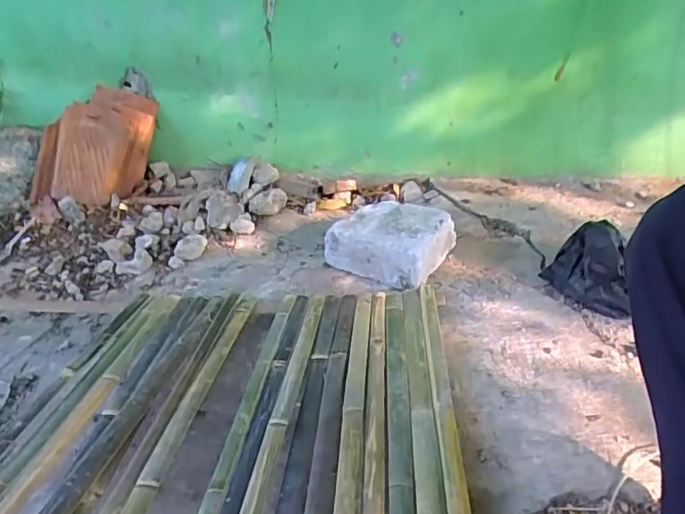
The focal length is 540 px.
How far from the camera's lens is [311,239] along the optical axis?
1338 mm

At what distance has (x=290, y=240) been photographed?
1.349 m

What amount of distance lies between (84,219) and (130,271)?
29.4cm

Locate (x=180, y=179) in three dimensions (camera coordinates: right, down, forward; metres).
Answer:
(-0.501, -0.240, 1.674)

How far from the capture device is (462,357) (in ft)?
3.058

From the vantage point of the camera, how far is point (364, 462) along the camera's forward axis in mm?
726

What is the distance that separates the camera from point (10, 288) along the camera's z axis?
4.153ft

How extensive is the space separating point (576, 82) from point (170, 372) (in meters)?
1.112

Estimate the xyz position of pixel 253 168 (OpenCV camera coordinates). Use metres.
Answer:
(-0.258, -0.258, 1.573)

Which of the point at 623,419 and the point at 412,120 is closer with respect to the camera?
the point at 623,419

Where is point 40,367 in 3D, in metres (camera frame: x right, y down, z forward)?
(-0.574, 0.209, 1.028)

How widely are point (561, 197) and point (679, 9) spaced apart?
462mm

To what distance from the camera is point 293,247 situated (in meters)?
1.312

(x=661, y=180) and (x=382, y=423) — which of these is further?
(x=661, y=180)

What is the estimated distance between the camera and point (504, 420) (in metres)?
0.815

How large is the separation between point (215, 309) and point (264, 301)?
0.108 m

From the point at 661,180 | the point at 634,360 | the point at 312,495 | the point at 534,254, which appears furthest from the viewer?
the point at 661,180

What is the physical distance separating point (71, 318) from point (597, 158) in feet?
4.294

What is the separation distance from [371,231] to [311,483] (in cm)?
55.8

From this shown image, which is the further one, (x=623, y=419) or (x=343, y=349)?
(x=343, y=349)

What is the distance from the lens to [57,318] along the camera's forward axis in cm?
114.4

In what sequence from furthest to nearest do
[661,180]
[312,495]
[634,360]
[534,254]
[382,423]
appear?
[661,180]
[534,254]
[634,360]
[382,423]
[312,495]

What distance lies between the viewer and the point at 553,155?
1391 mm
